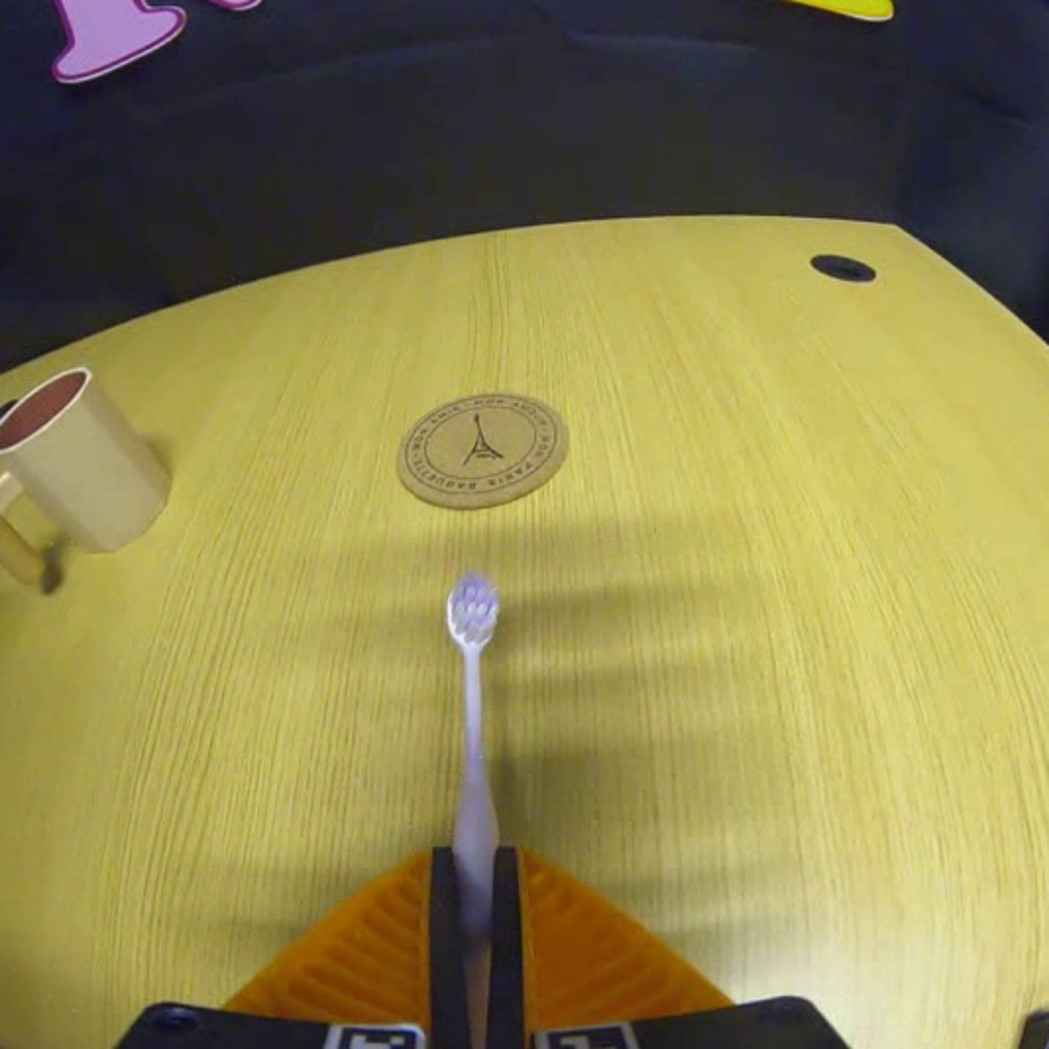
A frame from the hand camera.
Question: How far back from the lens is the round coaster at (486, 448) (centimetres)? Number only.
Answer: 31.4

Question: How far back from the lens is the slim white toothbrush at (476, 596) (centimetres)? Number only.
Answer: 19.9

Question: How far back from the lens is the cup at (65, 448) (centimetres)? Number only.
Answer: 28.1

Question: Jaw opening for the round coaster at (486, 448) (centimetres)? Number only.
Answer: 8.5

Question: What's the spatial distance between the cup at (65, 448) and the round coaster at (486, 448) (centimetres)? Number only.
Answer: 22.2

